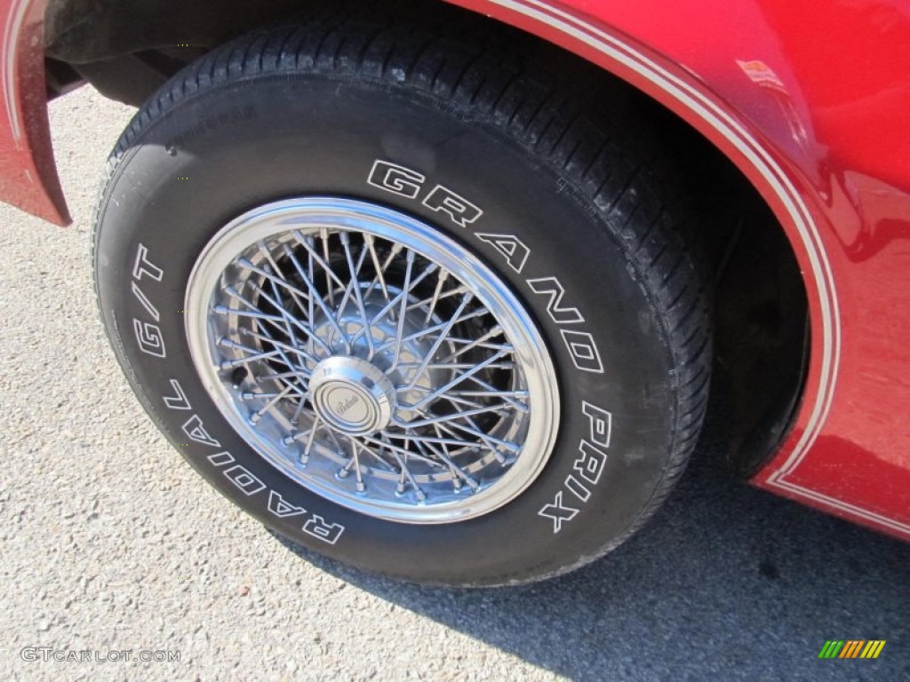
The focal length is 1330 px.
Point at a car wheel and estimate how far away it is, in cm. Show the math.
Location: (404, 304)
Opposite edges: (126, 130), (682, 467)
Apparent span = √((682 − 126)² + (467 − 130)²) = 650 px
True span ≈ 62.3 cm
Distance from the camera = focal length × true span ÷ apparent span = 1330 × 62.3 ÷ 650 = 127.5 cm
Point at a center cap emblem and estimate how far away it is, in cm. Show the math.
Location: (352, 394)
Opposite edges: (313, 370), (389, 419)
Apparent span = √((389 − 313)² + (419 − 370)²) = 90 px
True span ≈ 9.2 cm
Distance from the camera = focal length × true span ÷ apparent span = 1330 × 9.2 ÷ 90 = 136.0 cm
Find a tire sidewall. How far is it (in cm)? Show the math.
Location: (341, 162)
Opposite edges: (131, 139), (659, 480)
Apparent span = √((659 − 131)² + (480 − 139)²) = 629 px
True span ≈ 59.0 cm
Distance from the camera = focal length × true span ÷ apparent span = 1330 × 59.0 ÷ 629 = 124.8 cm
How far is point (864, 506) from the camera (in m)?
1.272
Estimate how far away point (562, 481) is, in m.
1.317
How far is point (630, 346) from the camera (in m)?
1.204
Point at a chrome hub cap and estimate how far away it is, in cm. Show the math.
Location: (371, 359)
Opposite edges: (202, 253), (540, 468)
Apparent span = √((540 − 202)² + (468 − 253)²) = 401 px
True span ≈ 40.5 cm
Distance from the camera = focal length × true span ÷ apparent span = 1330 × 40.5 ÷ 401 = 134.3 cm
